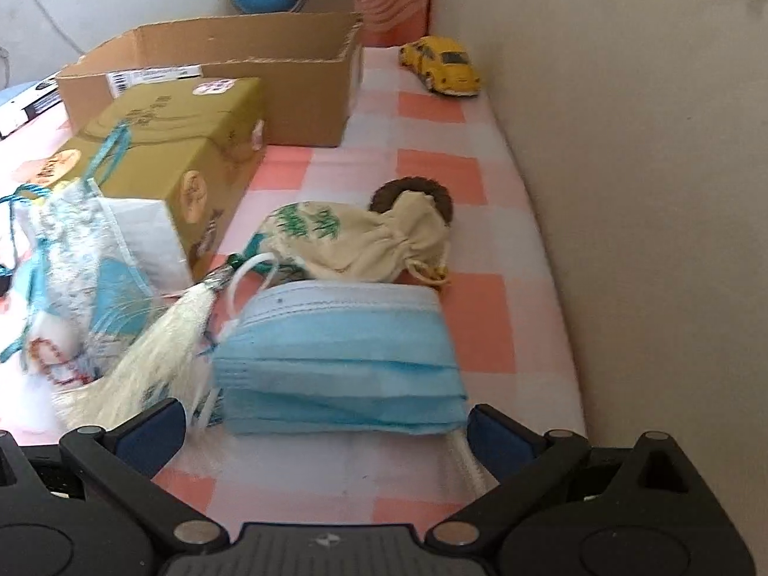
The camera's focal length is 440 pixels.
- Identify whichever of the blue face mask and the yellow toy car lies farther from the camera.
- the yellow toy car
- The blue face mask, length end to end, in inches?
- 3.3 inches
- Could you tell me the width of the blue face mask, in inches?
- 2.0 inches
